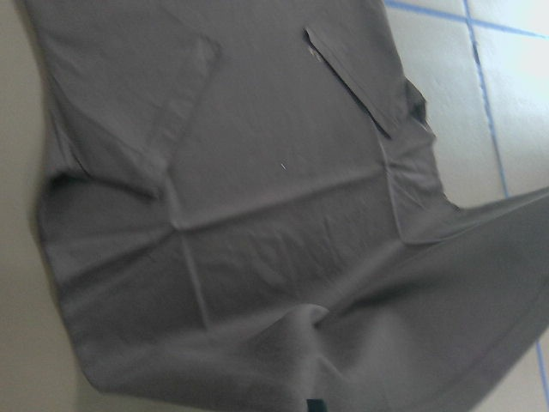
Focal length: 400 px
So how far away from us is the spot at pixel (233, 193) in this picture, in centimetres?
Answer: Around 38.3 cm
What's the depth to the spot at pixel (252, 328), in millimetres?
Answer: Around 365 mm
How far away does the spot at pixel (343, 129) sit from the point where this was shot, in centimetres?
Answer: Around 47.1 cm
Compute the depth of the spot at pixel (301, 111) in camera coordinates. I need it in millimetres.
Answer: Around 443 mm
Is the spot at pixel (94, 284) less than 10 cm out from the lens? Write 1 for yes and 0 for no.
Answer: 0
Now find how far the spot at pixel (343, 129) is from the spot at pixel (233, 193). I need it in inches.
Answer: Around 6.6 in
